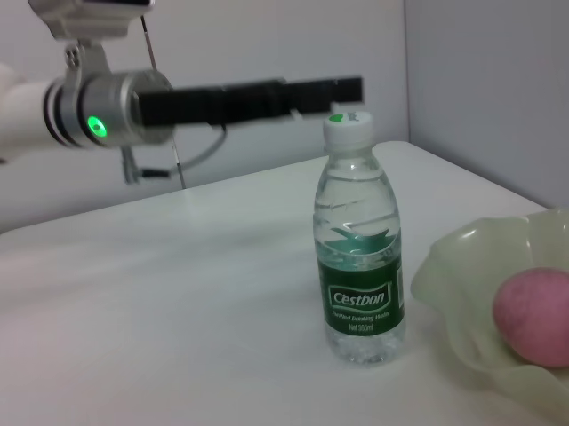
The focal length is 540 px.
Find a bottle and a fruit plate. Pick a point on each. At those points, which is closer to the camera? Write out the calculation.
Bottle: at (356, 212), depth ≈ 34.5 cm
Fruit plate: at (465, 268), depth ≈ 42.2 cm
Depths: 34.5 < 42.2
Answer: bottle
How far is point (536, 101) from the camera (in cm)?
55.4
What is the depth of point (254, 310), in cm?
47.4
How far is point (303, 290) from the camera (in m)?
0.49
